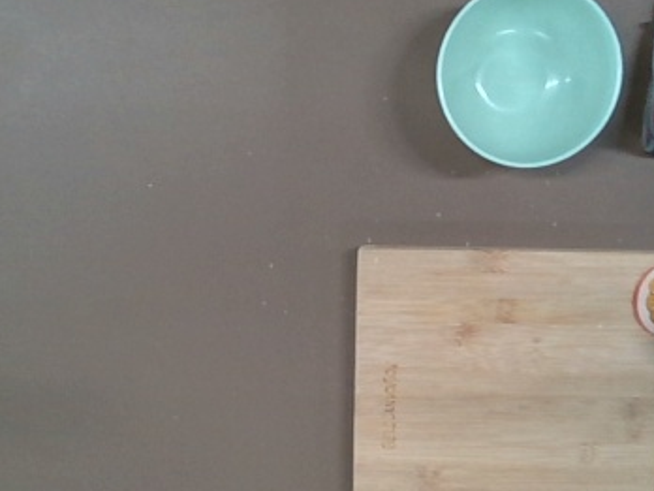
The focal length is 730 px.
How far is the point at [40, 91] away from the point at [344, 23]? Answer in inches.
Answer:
8.8
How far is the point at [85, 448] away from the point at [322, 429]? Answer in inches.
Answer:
7.4
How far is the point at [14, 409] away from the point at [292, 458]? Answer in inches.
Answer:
8.7
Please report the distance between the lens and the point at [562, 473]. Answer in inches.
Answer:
21.6
